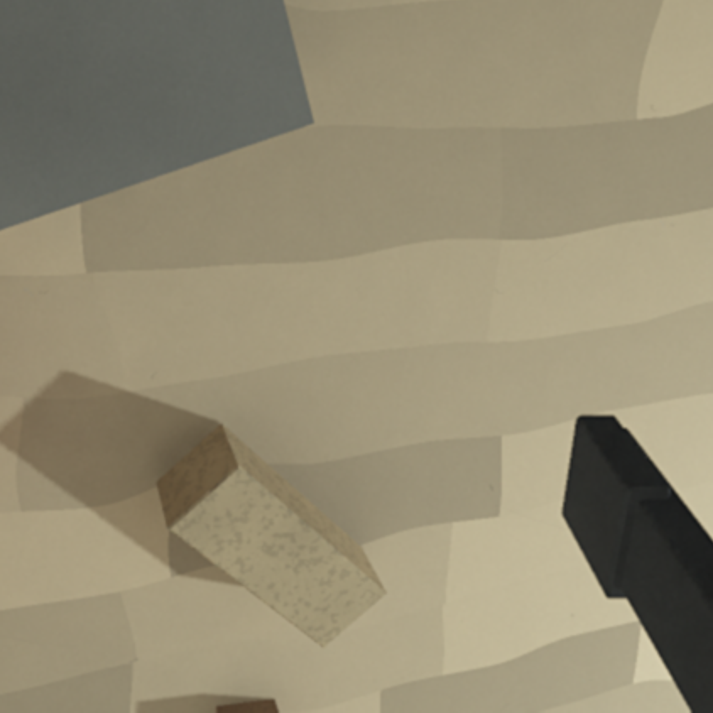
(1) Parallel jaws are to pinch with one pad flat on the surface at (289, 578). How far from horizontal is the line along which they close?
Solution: 90°
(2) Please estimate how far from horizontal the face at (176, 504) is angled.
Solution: 90°
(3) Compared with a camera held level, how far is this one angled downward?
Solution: 57°
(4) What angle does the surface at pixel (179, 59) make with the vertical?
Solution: 90°
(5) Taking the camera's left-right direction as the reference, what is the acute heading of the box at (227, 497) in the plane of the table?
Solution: 52°
